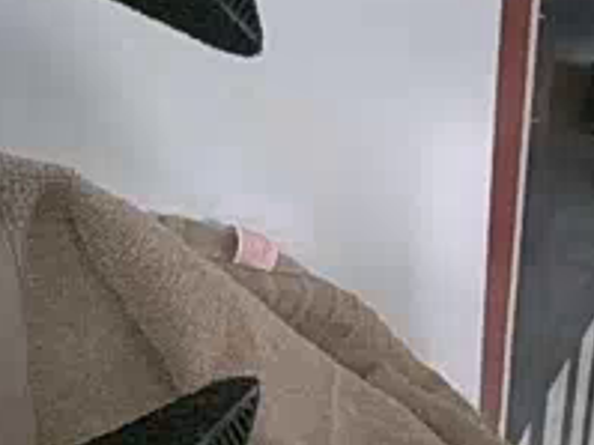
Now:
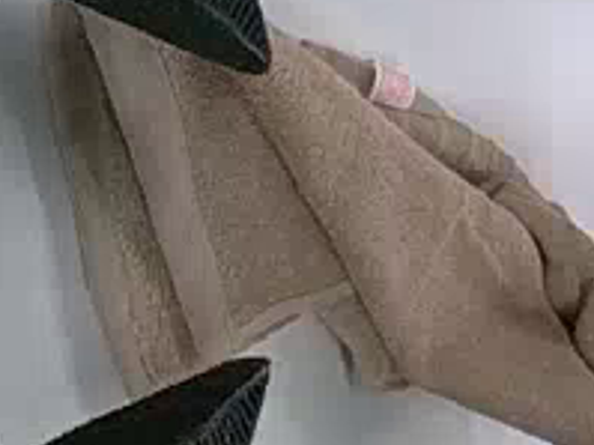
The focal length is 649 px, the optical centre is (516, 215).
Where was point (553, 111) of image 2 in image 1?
[418, 258]
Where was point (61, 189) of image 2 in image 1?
out of view
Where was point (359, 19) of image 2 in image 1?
[224, 177]
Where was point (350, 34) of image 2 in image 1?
[214, 190]
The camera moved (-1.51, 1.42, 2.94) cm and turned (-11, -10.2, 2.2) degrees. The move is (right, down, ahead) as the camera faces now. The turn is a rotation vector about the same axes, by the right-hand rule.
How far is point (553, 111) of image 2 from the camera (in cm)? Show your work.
Match in image 1: (418, 258)
Lens distortion: small
Without the rotation = (418, 258) rotated by (11, 10.2, -2.2) degrees = (534, 134)
Parallax in y = 134 - 111 = 23 px
Pixels from centre = 134 - 215 = -81 px
Depth = (focal length · move down - pixels from centre · move ahead) / parallax = (649 · 1.42 - (-81) · 2.94) / 23 = (921.58 - (-238.14)) / 23 = 1159.72 / 23 = 50.4 cm
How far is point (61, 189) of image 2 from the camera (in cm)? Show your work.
Match in image 1: out of view, so can't triangulate
Depth by eye ≈ 20.4 cm
